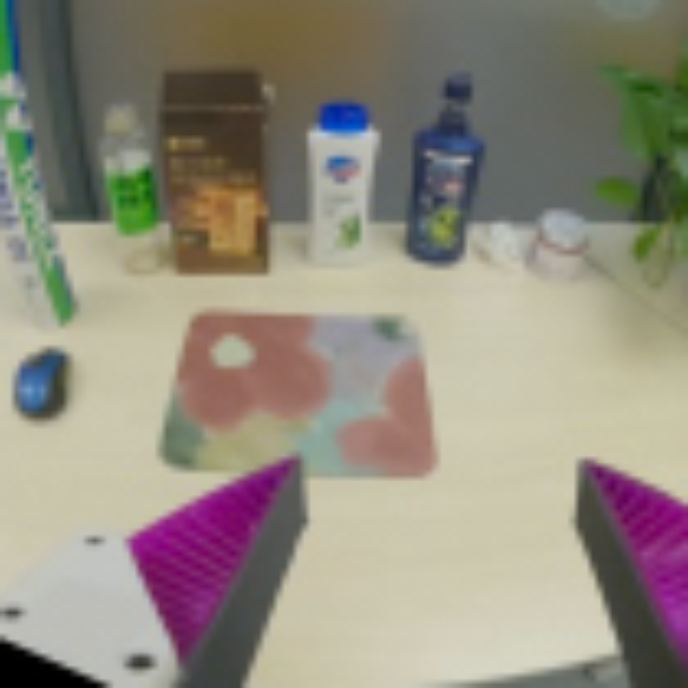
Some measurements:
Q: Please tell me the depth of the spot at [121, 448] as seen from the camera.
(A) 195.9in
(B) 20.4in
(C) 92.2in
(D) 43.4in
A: B
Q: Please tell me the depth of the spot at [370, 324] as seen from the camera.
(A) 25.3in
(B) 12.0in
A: A
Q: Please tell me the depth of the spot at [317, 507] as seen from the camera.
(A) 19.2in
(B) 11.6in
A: A
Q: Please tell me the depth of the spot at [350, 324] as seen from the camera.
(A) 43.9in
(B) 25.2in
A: B
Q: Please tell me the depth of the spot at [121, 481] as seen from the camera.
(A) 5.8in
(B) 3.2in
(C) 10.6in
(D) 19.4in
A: D
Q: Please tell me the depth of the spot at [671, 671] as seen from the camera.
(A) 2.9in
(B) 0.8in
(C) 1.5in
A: A
